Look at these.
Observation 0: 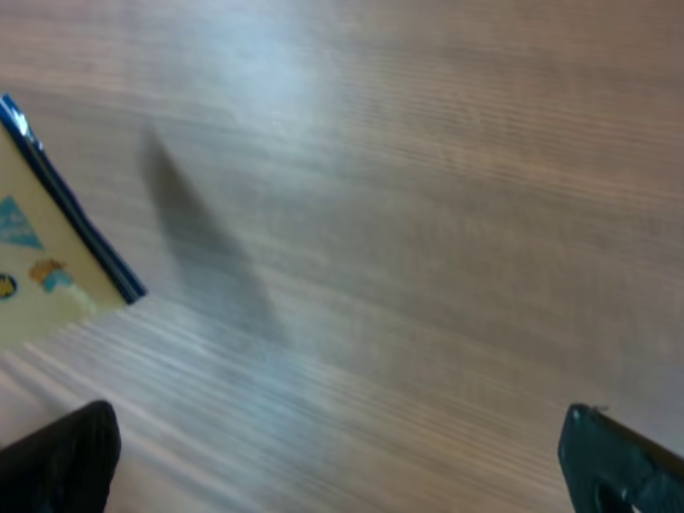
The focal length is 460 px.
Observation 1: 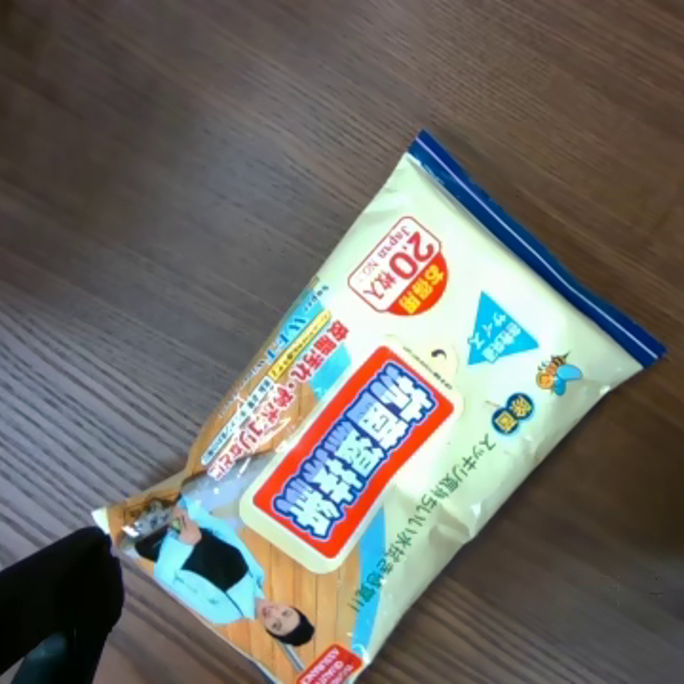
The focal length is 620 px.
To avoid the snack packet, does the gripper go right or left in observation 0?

right

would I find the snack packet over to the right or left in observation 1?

right

